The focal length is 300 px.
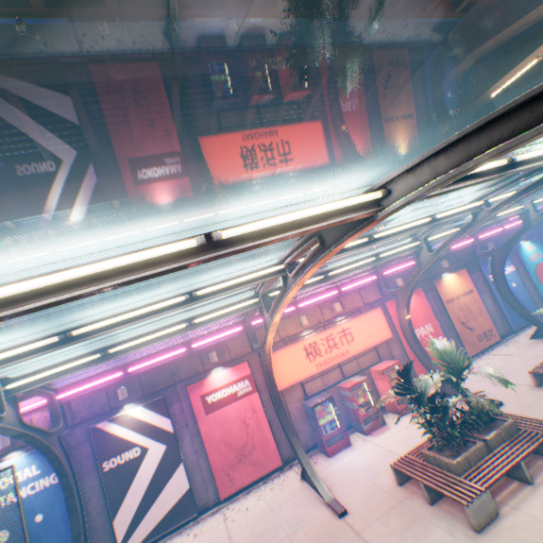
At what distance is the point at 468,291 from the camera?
58.1 feet

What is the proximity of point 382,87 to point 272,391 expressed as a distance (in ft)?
55.7

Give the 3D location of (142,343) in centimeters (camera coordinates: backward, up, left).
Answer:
(-862, -203, 370)

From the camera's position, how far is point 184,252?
3.09 metres

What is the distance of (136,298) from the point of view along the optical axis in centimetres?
3176

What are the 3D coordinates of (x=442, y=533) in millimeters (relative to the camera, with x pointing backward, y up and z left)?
(-7254, -5984, -3916)

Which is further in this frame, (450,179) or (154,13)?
(154,13)

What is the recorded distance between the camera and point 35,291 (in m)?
2.63

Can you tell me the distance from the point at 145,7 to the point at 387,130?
1462cm

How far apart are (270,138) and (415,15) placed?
778cm

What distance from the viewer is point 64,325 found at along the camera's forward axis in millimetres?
29301

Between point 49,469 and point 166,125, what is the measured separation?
1392 cm

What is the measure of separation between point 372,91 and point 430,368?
47.3ft

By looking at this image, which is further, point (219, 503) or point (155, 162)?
point (155, 162)

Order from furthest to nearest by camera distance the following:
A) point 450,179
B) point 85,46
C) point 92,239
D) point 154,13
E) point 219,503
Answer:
1. point 92,239
2. point 219,503
3. point 85,46
4. point 154,13
5. point 450,179

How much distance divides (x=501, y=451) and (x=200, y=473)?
9879 millimetres

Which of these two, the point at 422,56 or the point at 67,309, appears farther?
the point at 67,309

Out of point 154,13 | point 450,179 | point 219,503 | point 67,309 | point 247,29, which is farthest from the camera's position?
point 67,309

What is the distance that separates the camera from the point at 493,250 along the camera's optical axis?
1684 centimetres

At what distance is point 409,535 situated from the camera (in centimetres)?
750

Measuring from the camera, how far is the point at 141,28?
35.9 ft

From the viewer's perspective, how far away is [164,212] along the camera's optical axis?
60.9 ft

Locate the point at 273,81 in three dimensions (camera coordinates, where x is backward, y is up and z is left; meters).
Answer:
(-13.34, 8.60, -0.08)
